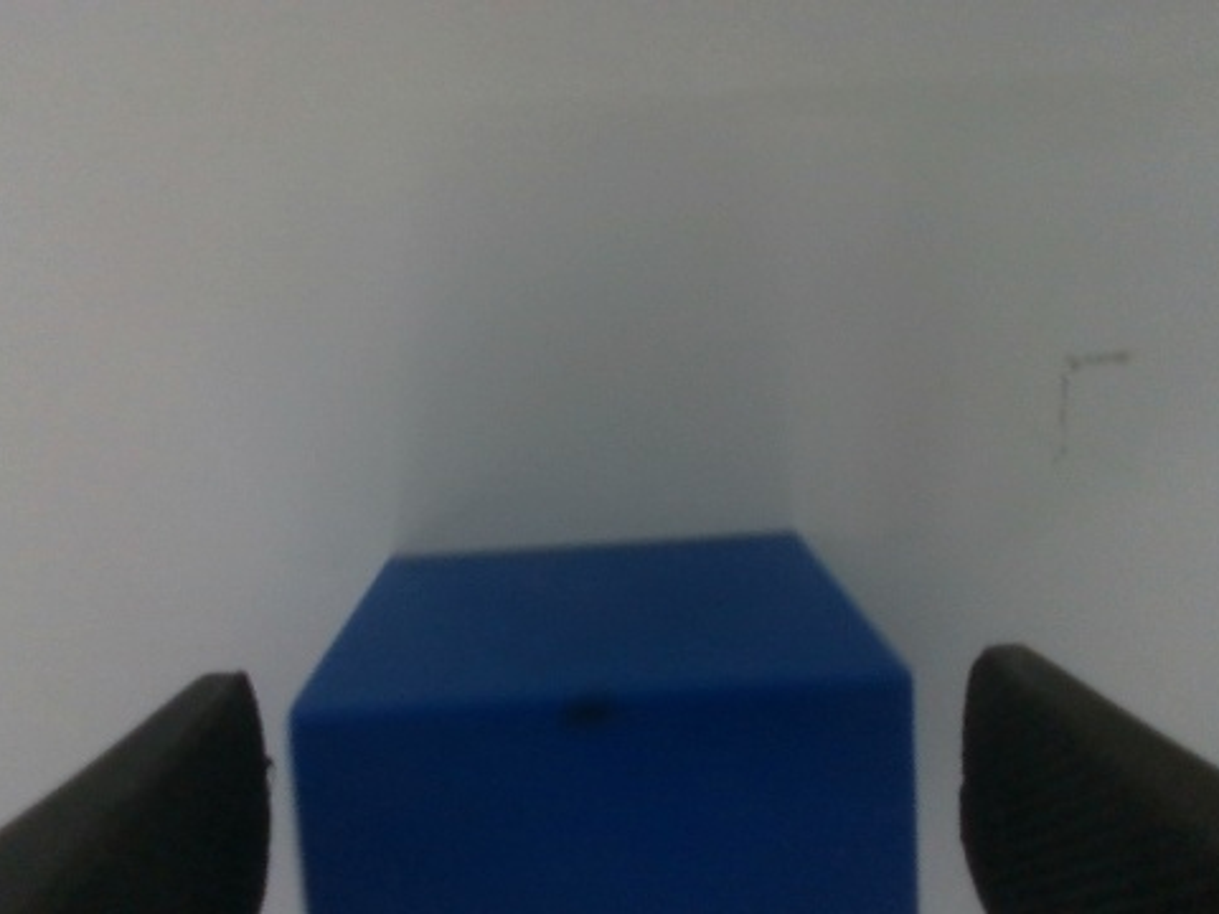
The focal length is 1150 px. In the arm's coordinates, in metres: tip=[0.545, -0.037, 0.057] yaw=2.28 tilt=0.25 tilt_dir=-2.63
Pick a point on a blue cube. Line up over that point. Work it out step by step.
Blue cube: at (600, 737)
Spot straight below the gripper: (624, 756)
Gap right in the image ≈ -0.003 m
Gap up in the image ≈ 0.007 m
Image right, in the arm's axes = (cos(yaw), sin(yaw)) = (cos(2.28), sin(2.28)) = (-0.651, 0.759)
Image up, in the arm's axes = (-sin(yaw), cos(yaw)) = (-0.759, -0.651)
Move = gap right * image right + gap up * image up = -0.003 * (-0.651, 0.759) + 0.007 * (-0.759, -0.651) = (-0.003, -0.007) m
New position = tip + move = (0.545, -0.037) + (-0.003, -0.007) = (0.542, -0.044) m
Length of the move = sqrt((-0.003)^2 + (-0.007)^2) = 0.008 m
Lined up before the move (within 0.02 m)? 0.008 < 0.02, so yes
